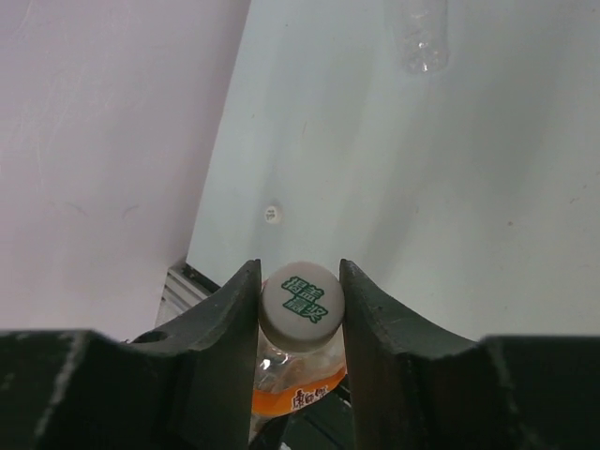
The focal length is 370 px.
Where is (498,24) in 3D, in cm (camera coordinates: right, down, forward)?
(21.9, -22.8, 40.9)

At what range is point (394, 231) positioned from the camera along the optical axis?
0.47 metres

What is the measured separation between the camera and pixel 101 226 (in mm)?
706

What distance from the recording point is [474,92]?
0.42 meters

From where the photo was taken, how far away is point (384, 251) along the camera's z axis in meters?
0.47

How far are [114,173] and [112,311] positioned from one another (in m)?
0.29

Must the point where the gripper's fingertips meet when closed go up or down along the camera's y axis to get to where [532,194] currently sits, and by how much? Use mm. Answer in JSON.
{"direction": "up", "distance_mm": 50}

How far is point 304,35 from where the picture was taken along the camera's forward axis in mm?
619

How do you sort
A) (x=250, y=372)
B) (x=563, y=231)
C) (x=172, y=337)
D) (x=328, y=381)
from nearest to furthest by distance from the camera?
(x=172, y=337) < (x=250, y=372) < (x=328, y=381) < (x=563, y=231)

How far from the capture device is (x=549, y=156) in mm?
362

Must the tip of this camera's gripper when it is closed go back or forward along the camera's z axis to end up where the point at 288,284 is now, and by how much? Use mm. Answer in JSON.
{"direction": "back", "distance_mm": 19}

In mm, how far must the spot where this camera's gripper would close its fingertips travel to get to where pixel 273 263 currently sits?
466

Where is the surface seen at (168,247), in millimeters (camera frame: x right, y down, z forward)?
(-304, 46, 820)

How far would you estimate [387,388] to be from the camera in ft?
0.21

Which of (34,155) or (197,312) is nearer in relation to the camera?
(197,312)

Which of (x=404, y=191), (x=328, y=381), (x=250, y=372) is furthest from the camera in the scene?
(x=404, y=191)

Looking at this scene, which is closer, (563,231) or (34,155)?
(563,231)

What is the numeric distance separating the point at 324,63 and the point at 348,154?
0.17m

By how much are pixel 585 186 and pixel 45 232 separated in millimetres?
784

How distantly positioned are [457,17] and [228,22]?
1.677 feet

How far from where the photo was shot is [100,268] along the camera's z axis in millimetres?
727

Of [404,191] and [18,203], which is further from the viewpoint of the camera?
[18,203]

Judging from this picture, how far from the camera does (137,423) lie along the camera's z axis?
1.86 inches

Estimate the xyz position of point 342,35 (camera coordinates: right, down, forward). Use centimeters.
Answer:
(5.9, -29.6, 56.1)

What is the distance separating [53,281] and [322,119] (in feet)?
1.87

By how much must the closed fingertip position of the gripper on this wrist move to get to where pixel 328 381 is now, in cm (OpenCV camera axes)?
(1.2, 5.1, 1.2)

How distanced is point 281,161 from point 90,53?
1.226 feet
